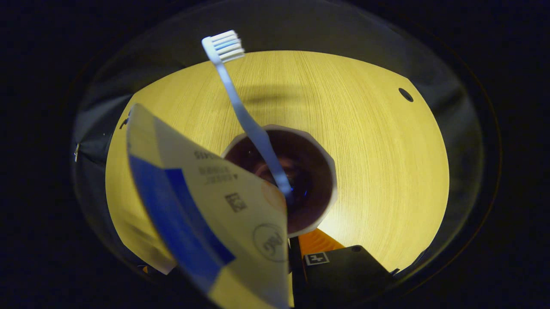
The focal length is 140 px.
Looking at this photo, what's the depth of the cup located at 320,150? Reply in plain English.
It's roughly 9.1 cm from the lens.
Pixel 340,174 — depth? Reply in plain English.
The camera is 17.2 cm from pixel 340,174.
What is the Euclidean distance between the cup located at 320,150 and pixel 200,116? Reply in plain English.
Estimated: 21.6 cm.
